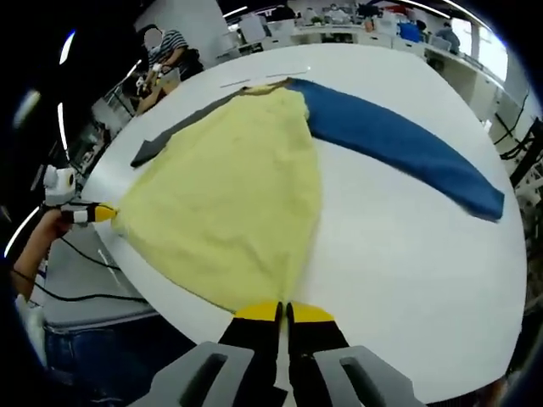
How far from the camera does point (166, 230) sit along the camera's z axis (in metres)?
0.20

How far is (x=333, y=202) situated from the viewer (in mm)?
166

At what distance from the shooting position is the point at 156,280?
0.582ft

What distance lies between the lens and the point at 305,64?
0.39m

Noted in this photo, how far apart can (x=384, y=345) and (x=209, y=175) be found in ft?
0.88

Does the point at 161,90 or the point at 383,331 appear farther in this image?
the point at 161,90

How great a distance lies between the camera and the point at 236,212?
0.18 meters

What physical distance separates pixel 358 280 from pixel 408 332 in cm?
6.7

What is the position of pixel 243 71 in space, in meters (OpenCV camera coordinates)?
(-0.140, -0.555, 0.502)

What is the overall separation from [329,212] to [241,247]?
87mm

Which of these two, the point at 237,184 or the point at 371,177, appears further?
the point at 237,184

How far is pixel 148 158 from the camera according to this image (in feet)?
1.14

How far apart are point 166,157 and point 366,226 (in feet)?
1.20

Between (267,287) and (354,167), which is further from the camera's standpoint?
(354,167)

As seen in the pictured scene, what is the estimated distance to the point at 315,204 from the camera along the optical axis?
0.541 feet

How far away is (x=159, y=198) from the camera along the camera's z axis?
234 millimetres

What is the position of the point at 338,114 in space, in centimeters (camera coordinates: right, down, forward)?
(8.5, -15.5, 22.5)

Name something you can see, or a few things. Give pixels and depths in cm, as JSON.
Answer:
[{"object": "grey sleeve", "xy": [153, 147], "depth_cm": 36.2}, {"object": "blue sleeve", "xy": [400, 144], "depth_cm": 17.6}]
